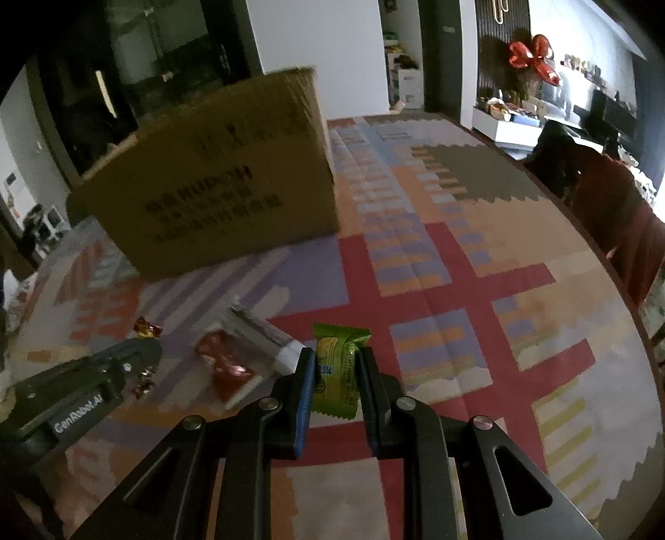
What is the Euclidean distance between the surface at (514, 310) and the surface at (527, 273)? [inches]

Around 2.0 in.

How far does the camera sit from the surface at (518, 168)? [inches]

Somewhere near 11.8 in.

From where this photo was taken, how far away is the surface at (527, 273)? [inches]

Estimated at 7.4 in.

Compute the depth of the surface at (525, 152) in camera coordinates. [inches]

Maybe 66.8 in.

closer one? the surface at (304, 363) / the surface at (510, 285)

The surface at (304, 363).

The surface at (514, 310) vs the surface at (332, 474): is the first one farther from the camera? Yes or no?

yes

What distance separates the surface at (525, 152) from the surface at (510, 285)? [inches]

They're about 101.5 in apart.

